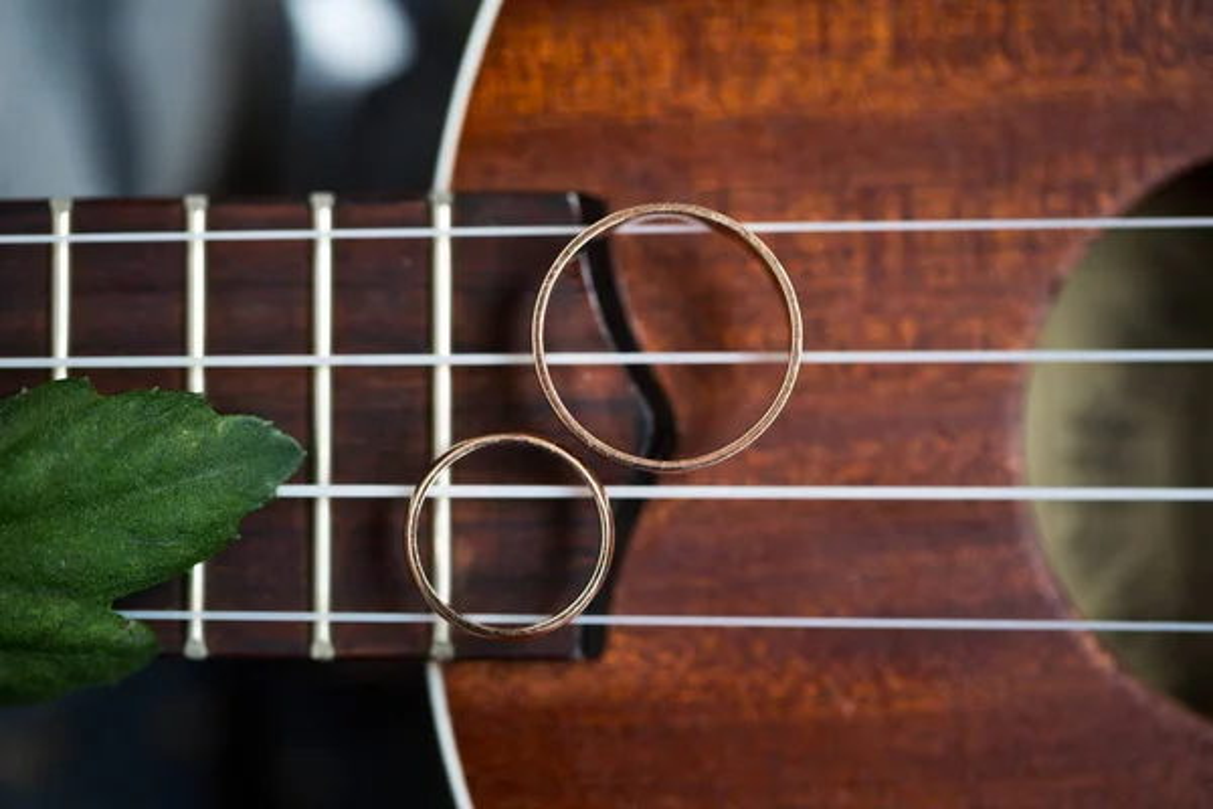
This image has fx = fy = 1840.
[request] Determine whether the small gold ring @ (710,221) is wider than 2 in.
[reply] No.
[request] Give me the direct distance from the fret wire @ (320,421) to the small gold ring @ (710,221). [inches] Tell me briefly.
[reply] approx 1.7 in
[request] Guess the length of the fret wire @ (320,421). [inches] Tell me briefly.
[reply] Probably 1.7 in.
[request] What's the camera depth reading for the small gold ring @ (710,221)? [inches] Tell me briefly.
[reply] Estimated at 6.2 in.
